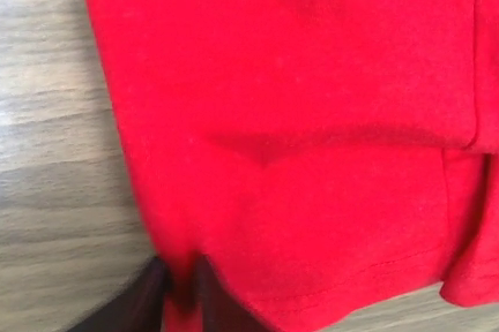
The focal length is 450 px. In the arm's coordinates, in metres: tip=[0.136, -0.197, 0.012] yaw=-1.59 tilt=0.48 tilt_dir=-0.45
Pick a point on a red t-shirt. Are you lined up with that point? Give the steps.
Red t-shirt: pixel (288, 134)
Going straight down, the gripper lands at: (178, 265)
Offset right in the image ≈ 0.032 m
Offset up in the image ≈ 0.043 m
Image right, in the arm's axes = (cos(yaw), sin(yaw)) = (cos(-1.59), sin(-1.59)) = (-0.019, -1.000)
Image up, in the arm's axes = (-sin(yaw), cos(yaw)) = (1.000, -0.019)
Move = offset right × image right + offset up × image up = 0.032 × (-0.019, -1.000) + 0.043 × (1.000, -0.019) = (0.042, -0.033) m
New position = tip + move = (0.136, -0.197) + (0.042, -0.033) = (0.178, -0.230) m
Length of the move = √(0.042² + (-0.033)²) = 0.053 m
Lined up (within 0.02 m)? 0.053 ≥ 0.02, so no
